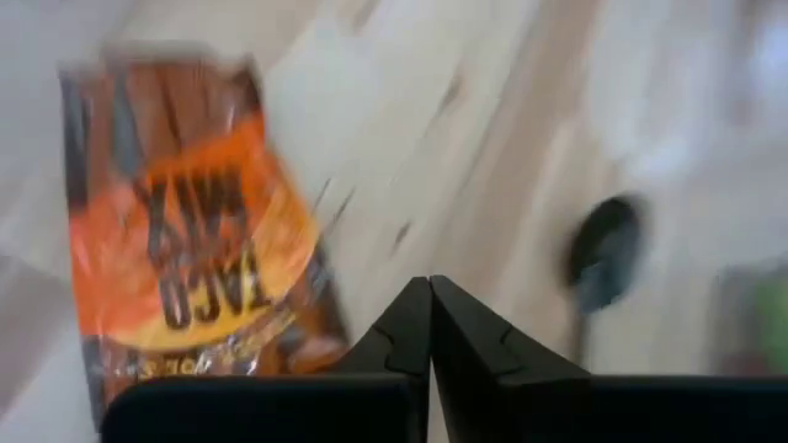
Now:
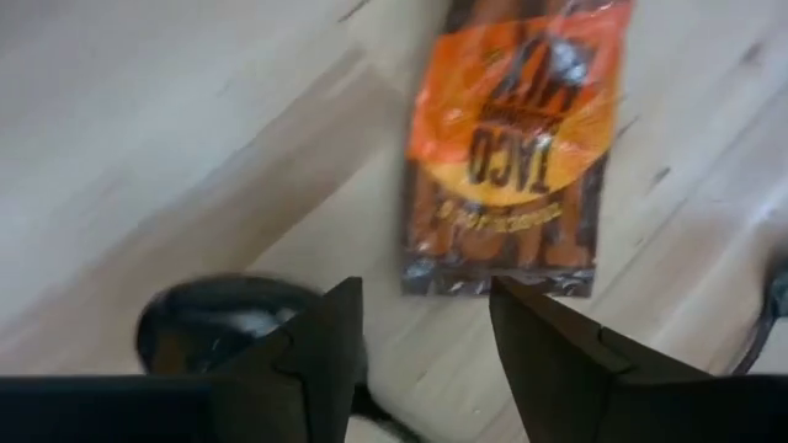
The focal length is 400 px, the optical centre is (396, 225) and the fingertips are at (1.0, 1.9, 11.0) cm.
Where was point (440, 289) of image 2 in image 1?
out of view
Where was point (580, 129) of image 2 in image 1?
[275, 235]
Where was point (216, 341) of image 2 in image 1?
out of view
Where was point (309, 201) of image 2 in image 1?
out of view
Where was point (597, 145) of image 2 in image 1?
[305, 240]
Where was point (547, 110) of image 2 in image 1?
[224, 234]
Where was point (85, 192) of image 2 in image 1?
out of view
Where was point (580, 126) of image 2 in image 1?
[273, 232]
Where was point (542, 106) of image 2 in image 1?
[216, 234]
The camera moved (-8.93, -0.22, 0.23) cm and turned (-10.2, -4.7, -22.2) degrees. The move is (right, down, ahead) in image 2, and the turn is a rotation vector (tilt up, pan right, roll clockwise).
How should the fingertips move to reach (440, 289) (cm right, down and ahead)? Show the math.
Same point in image 1: out of view, so can't triangulate
Estimated depth: about 13.3 cm
Right of the camera = (x - centre x) * depth / focal length = (440 - 396) * 13.3 / 400 = 1.5 cm
Down from the camera = (y - centre y) * depth / focal length = (289 - 225) * 13.3 / 400 = 2.1 cm
From the fingertips = (right, down, depth) - fingertips = (1.5, 2.1, 13.3) - (1.0, 1.9, 11.0) = (0.5, 0.2, 2.3) cm
If I closed now, would that point be between the fingertips? no
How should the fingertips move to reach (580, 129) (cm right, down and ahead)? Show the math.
Same point in image 1: (275, 235)
Lens distortion: small
Without the rotation = (275, 235) rotated by (10.2, 4.7, 22.2) degrees = (326, 125)
Shift in x = 326 - 580 = -254 px
Pixels from centre = 326 - 396 = -70 px
Depth = (focal length * move right - pixels from centre * move ahead) / shift = (400 * (-8.93) - (-70) * 0.23) / (-254) = (-3572 - (-16.1)) / (-254) = -3555.9 / (-254) = 14.0 cm
Right of the camera = (x - centre x) * depth / focal length = (580 - 396) * 14.0 / 400 = 6.4 cm
Down from the camera = (y - centre y) * depth / focal length = (129 - 225) * 14.0 / 400 = -3.4 cm
From the fingertips = (right, down, depth) - fingertips = (6.4, -3.4, 14.0) - (1.0, 1.9, 11.0) = (5.4, -5.3, 3.0) cm
If I closed now, would that point be between the fingertips? no
